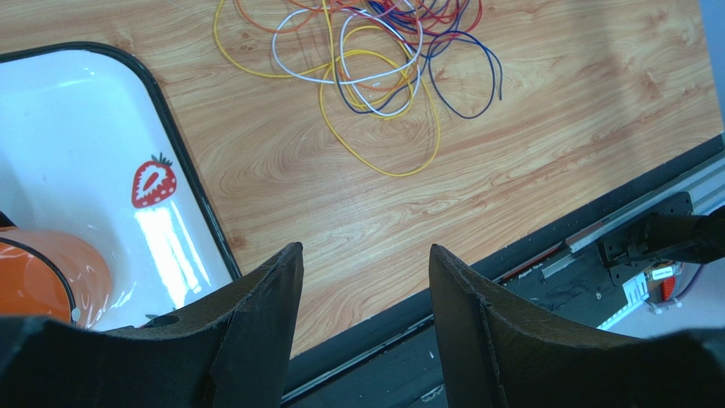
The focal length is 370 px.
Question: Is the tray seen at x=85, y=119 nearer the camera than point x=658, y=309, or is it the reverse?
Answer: The tray seen at x=85, y=119.

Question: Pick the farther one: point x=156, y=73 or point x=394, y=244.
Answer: Point x=394, y=244.

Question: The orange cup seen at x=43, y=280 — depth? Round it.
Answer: ~19 centimeters.

